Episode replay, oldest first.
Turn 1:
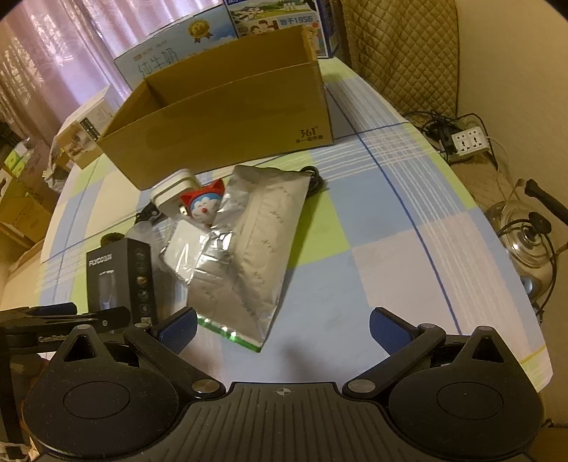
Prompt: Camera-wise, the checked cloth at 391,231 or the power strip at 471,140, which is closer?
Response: the checked cloth

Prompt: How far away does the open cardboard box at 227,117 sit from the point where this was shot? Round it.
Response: It's about 30 centimeters away.

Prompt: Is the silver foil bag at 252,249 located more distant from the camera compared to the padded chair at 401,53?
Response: No

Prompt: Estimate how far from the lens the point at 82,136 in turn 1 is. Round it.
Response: Roughly 49 centimeters.

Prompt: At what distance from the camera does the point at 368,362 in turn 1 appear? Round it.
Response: It's about 21 centimeters away.

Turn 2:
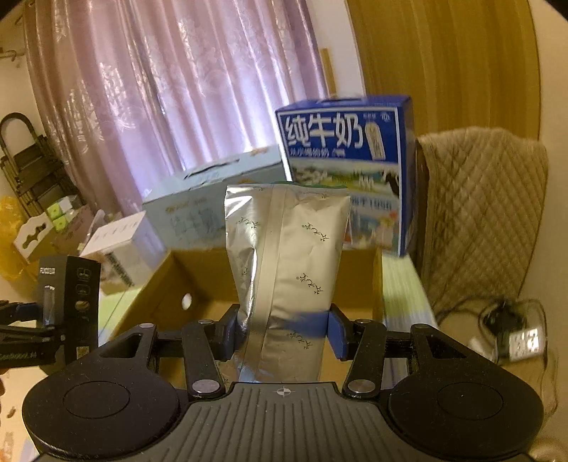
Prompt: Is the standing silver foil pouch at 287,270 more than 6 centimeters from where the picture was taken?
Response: Yes

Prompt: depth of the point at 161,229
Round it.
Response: About 48 centimeters from the camera.

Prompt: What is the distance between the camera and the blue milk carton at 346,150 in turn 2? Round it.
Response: The camera is 40 centimeters from the blue milk carton at 346,150 in turn 2.

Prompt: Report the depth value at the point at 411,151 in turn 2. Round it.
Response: It's roughly 38 centimeters from the lens.

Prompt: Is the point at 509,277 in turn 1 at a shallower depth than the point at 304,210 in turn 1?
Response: Yes

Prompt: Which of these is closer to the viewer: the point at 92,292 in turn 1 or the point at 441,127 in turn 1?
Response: Closer: the point at 92,292 in turn 1

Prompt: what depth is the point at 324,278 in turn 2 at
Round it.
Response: The camera is 12 centimeters from the point at 324,278 in turn 2.

